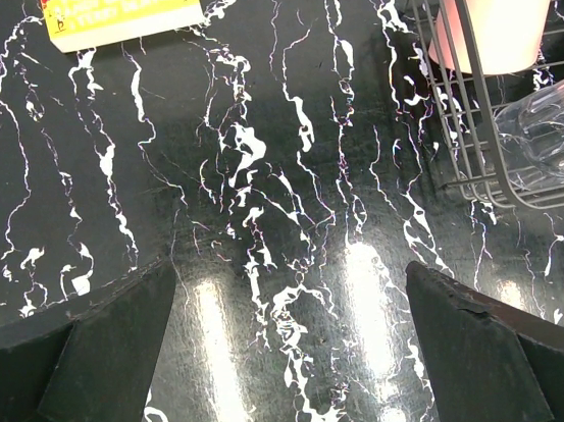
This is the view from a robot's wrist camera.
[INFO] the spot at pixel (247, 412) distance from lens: 33.4 cm
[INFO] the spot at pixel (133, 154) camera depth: 35.7 cm
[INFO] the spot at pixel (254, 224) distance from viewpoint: 35.4 cm
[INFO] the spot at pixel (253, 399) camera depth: 33.6 cm
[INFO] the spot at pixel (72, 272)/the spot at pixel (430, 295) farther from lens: The spot at pixel (72, 272)
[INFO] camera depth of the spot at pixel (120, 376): 10.4 cm
